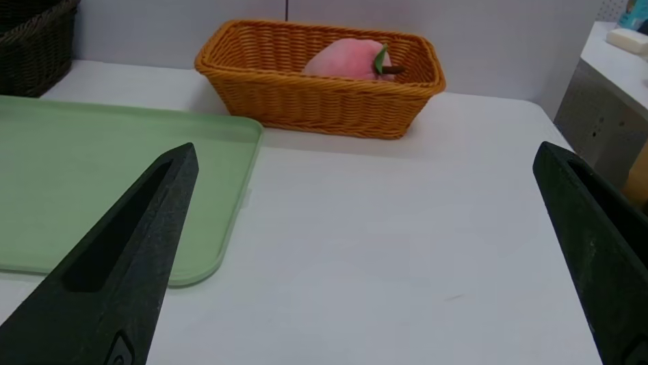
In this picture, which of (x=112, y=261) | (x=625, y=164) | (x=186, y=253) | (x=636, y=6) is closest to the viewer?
(x=112, y=261)

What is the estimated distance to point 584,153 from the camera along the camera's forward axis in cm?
99.7

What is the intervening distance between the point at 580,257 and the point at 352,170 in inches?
15.92

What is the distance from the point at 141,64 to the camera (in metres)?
0.71

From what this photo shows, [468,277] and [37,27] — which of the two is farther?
[37,27]

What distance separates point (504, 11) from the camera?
621 millimetres

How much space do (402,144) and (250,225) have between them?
0.770 ft

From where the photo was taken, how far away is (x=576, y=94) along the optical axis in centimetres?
97.6

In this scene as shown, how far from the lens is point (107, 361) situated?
7.0 centimetres

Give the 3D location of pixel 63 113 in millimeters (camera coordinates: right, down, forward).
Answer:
(-323, -86, 547)

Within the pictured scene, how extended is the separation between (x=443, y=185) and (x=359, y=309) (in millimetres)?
200

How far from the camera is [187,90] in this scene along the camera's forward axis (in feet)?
2.09

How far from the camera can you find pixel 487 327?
342mm

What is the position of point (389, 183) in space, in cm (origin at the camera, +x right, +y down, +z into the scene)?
(7.1, 0.1, 48.3)

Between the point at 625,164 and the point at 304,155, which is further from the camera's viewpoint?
the point at 625,164

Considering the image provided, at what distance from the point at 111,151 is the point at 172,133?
0.234ft

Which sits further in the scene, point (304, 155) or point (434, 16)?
point (434, 16)

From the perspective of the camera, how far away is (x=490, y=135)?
587mm

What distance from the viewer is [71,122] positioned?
534 mm

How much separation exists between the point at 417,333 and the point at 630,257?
27.3 centimetres

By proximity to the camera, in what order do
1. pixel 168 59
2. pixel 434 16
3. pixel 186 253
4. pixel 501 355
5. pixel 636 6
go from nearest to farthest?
pixel 501 355 < pixel 186 253 < pixel 434 16 < pixel 168 59 < pixel 636 6

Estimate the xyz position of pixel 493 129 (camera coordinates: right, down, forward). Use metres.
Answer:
(0.230, -0.073, 0.602)

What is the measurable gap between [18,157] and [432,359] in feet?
1.49
